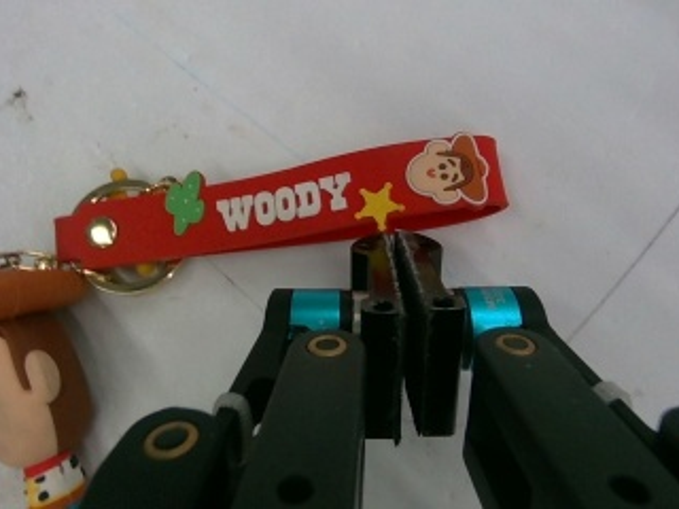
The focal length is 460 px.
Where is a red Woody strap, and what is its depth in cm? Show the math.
Location: (423, 185)
Edge pixels: (57, 237), (500, 173)
Apparent size = √((500 - 57)² + (237 - 173)²) = 448 px
Physical size ≈ 10.6 cm
Distance from the camera = focal length · physical size / apparent size = 460 · 10.6 / 448 = 10.9 cm
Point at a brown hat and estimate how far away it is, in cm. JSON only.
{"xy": [5, 293], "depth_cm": 9.8}
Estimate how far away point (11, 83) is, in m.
0.144
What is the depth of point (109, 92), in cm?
13.6
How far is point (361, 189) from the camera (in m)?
0.102
